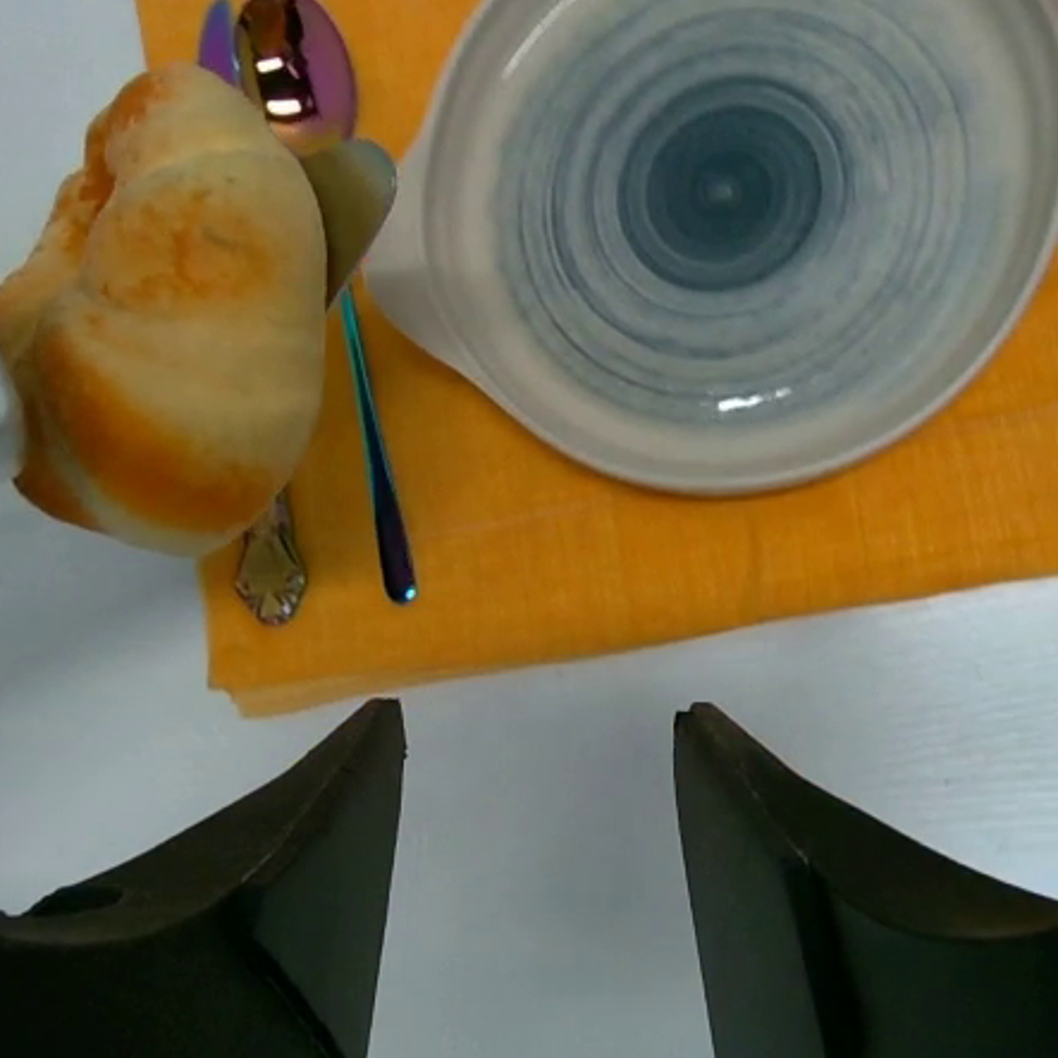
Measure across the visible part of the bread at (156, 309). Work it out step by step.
True size ≈ 6.8 cm
Opposite edges: (42, 242), (321, 407)
Size in the image = sqrt((321 - 42)^2 + (407 - 242)^2) = 324 px
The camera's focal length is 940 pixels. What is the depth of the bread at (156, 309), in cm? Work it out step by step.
Distance from the camera = focal length * true size / size in the image = 940 * 6.8 / 324 = 19.7 cm
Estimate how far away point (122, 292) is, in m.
0.179
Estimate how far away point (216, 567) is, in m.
0.332
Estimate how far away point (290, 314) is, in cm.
19.0
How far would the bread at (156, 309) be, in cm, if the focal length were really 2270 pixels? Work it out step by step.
Distance from the camera = focal length * true size / size in the image = 2270 * 6.8 / 324 = 47.6 cm
